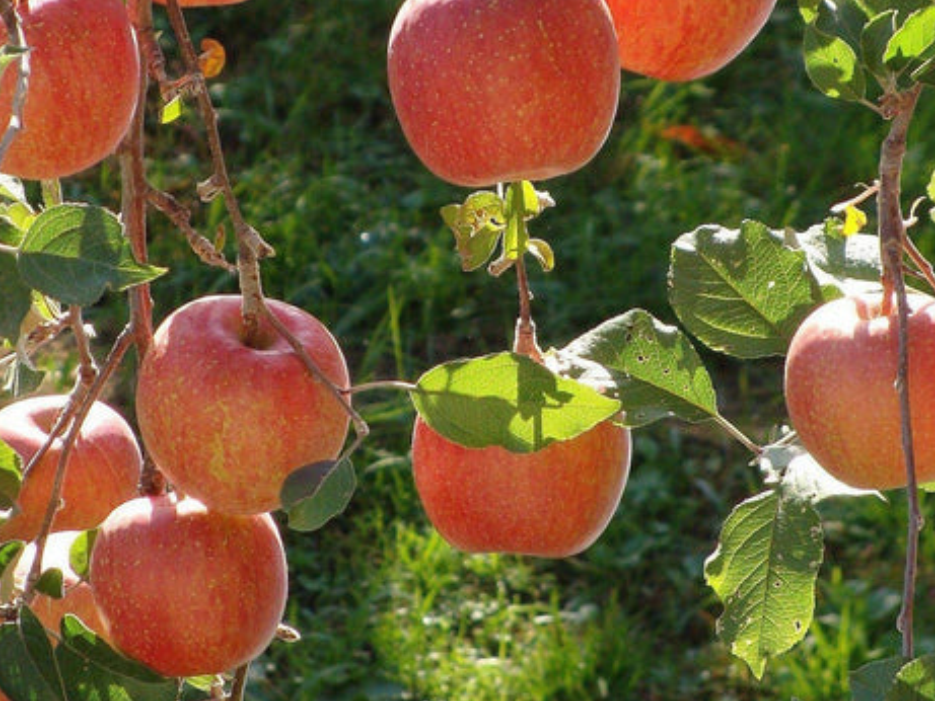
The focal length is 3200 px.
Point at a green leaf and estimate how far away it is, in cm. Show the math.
Pixel: (508, 404)
Edges: (412, 396), (615, 412)
Size in the image = sqrt((615 - 412)^2 + (412 - 396)^2) = 204 px
True size: about 7.4 cm
Depth = focal length * true size / size in the image = 3200 * 7.4 / 204 = 116.1 cm
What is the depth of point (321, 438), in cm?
122.3
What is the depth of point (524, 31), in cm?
120.7
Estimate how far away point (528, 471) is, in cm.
128.2
